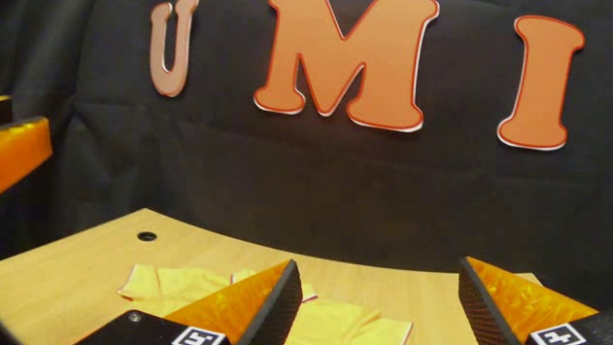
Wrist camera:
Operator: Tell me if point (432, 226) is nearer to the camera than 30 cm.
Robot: nope
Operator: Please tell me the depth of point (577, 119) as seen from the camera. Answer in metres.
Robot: 0.450 m or so.
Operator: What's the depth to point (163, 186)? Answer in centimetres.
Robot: Close to 83.9 cm.
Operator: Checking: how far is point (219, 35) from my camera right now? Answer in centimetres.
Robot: Point (219, 35) sits about 64.3 cm away.
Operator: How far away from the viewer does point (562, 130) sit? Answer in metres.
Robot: Roughly 0.469 m.
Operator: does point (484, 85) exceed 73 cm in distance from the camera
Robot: nope
